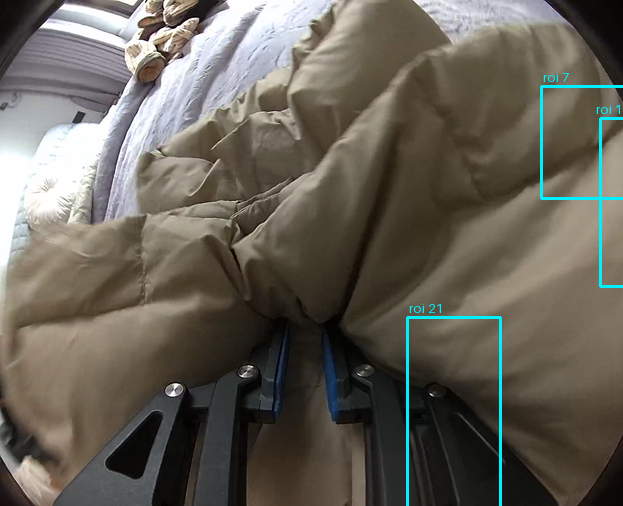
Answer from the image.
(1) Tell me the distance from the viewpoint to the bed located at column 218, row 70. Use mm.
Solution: 236 mm
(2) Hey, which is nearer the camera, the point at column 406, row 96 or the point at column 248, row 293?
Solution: the point at column 406, row 96
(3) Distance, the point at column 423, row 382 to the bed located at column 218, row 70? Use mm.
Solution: 390 mm
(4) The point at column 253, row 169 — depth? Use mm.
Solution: 127 mm
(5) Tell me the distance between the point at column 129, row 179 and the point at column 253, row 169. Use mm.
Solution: 487 mm
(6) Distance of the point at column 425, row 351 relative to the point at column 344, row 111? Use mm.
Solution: 97 mm
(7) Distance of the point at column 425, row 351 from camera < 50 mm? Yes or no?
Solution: no
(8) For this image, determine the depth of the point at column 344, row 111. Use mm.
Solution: 85 mm
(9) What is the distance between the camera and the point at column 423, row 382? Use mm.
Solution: 73 mm
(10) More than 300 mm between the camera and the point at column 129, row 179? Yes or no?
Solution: yes
